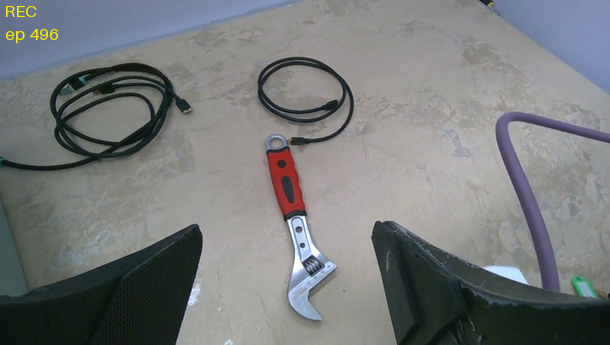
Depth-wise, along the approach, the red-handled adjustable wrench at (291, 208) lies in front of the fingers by 14.9 cm.
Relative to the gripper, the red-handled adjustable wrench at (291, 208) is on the left.
